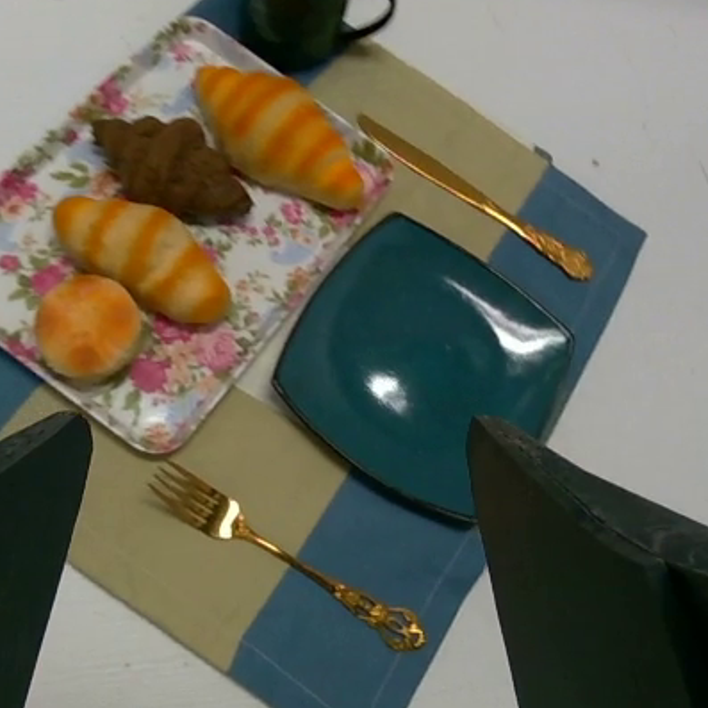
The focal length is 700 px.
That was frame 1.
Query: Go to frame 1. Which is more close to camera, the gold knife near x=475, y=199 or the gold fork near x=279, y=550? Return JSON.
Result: {"result": "gold fork"}
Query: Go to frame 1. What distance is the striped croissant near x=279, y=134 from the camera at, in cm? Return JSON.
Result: {"result_cm": 49.6}
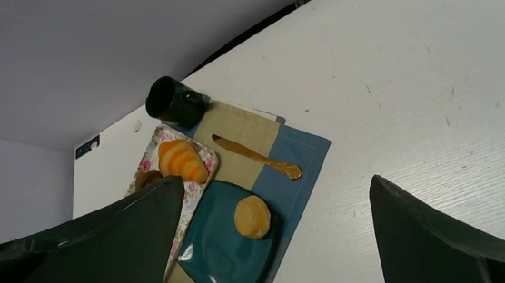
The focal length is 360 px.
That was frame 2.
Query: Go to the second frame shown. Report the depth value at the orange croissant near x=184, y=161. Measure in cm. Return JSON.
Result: {"result_cm": 68.8}
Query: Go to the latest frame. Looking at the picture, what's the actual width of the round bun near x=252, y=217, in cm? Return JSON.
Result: {"result_cm": 5.9}
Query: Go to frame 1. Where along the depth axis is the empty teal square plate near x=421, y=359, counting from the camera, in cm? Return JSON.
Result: {"result_cm": 49.5}
